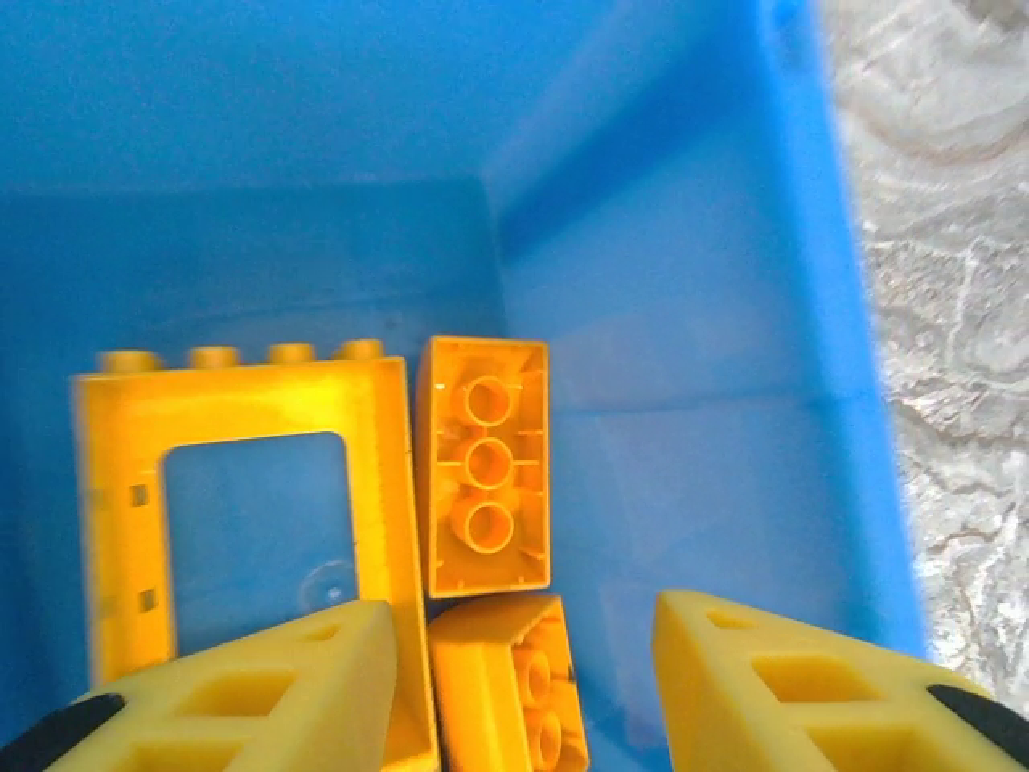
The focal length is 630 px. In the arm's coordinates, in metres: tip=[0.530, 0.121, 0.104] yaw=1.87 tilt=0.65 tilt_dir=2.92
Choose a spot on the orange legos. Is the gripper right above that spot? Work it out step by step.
Orange legos: at (484, 467)
Where the gripper would land: (430, 561)
Offset right in the picture ~ 0.014 m
Offset up in the picture ~ 0.023 m
Picture right, in the arm's axes = (cos(yaw), sin(yaw)) = (cos(1.87), sin(1.87)) = (-0.295, 0.956)
Picture up, in the arm's axes = (-sin(yaw), cos(yaw)) = (-0.956, -0.295)
Move = offset right * picture right + offset up * picture up = 0.014 * (-0.295, 0.956) + 0.023 * (-0.956, -0.295) = (-0.026, 0.007) m
Goal = tip + move = (0.530, 0.121) + (-0.026, 0.007) = (0.504, 0.128) m
Distance to move = sqrt((-0.026)**2 + 0.007**2) = 0.027 m
Lined up (within 0.02 m)? 0.027 >= 0.02, so no
